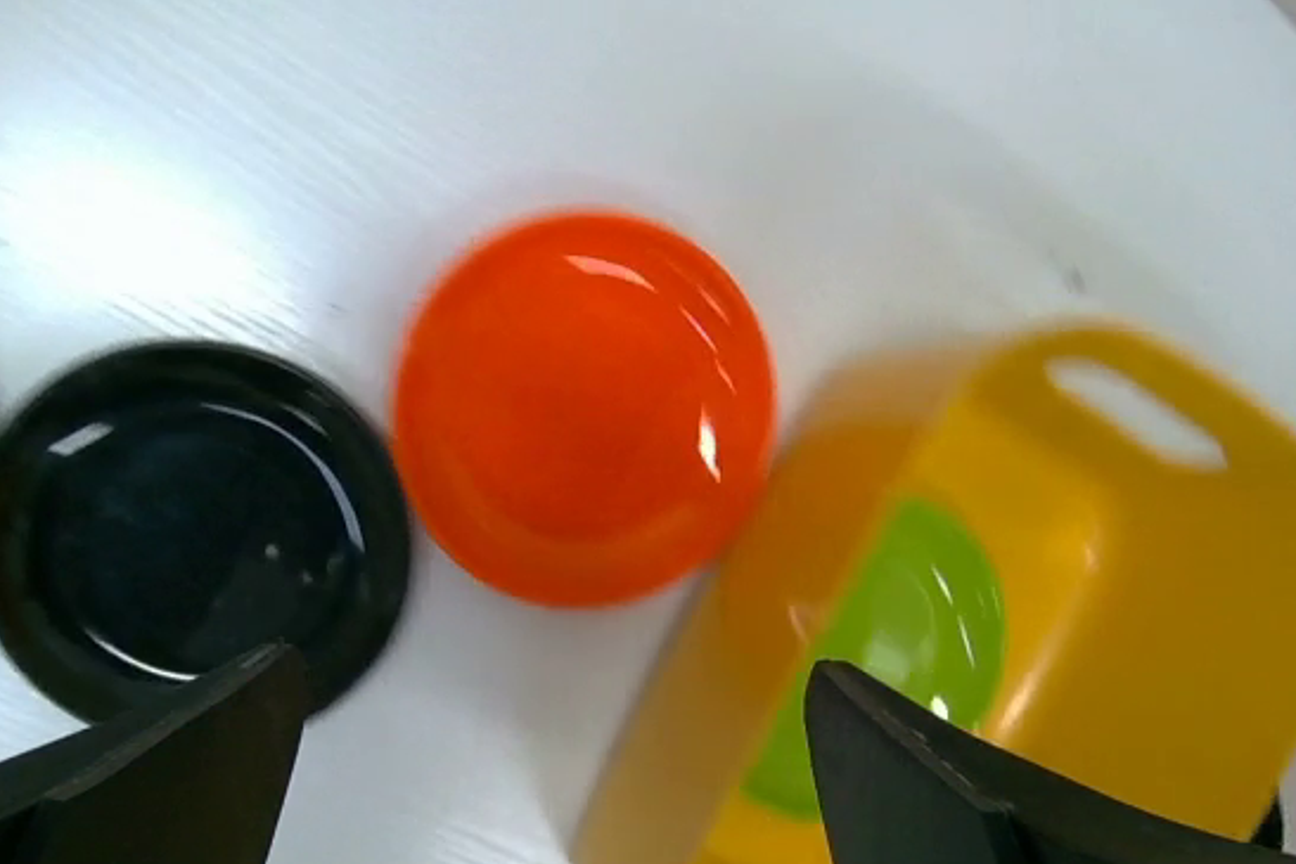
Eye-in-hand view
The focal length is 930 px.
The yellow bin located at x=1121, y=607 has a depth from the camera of 433 millimeters.
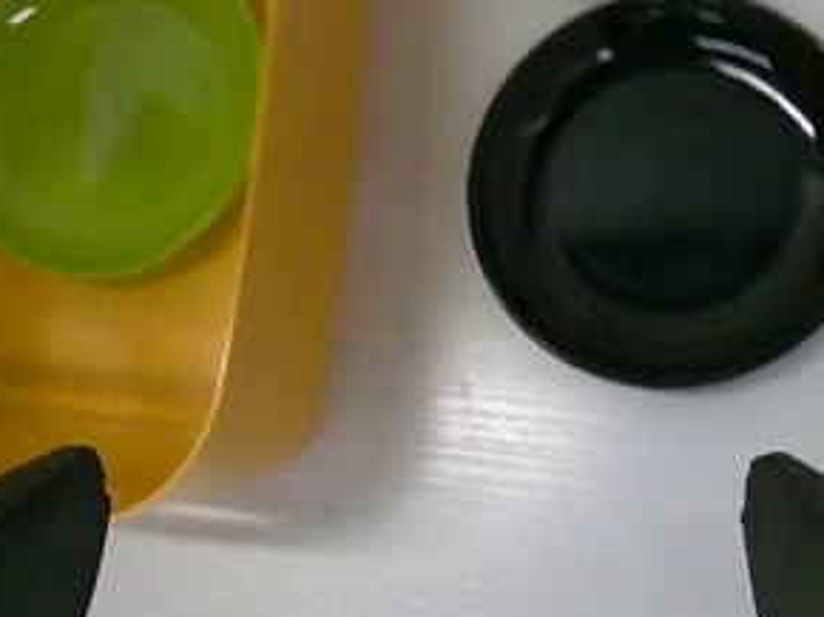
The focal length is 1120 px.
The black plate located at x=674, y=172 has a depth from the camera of 421 millimeters.
